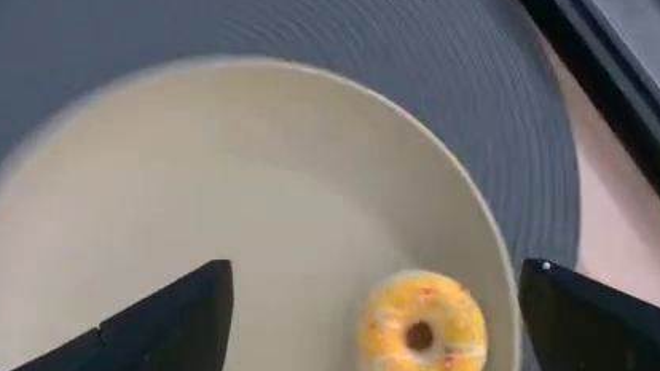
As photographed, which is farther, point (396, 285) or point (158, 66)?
point (158, 66)

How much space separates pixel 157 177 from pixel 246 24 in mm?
88

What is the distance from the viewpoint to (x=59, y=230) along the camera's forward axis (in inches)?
7.79

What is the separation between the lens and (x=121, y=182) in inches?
8.25

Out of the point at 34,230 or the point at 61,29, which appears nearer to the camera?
the point at 34,230

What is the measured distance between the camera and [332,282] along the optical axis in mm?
212

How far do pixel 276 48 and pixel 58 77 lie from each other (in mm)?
98

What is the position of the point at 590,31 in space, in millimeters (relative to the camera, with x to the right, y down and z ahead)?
(135, -80, 267)

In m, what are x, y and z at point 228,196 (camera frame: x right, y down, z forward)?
(-0.042, 0.005, 0.220)

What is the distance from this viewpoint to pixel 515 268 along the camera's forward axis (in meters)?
0.224

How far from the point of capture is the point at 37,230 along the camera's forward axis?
0.192 meters

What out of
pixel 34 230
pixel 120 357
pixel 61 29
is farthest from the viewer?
pixel 61 29

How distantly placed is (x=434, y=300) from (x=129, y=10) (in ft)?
0.624

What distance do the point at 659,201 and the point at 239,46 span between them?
21.7cm

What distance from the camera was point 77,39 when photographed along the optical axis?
0.785ft

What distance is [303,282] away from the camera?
21.1 cm

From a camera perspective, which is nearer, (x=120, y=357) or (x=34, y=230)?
(x=120, y=357)

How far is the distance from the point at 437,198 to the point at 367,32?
0.307 feet

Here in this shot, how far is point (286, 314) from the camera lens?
207mm

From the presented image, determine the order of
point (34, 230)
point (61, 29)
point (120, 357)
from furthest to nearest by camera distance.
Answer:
1. point (61, 29)
2. point (34, 230)
3. point (120, 357)

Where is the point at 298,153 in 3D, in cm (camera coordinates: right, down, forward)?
(-1.3, -1.4, 22.6)

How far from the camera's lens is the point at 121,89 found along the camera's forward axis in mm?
203

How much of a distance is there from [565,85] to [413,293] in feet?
0.476
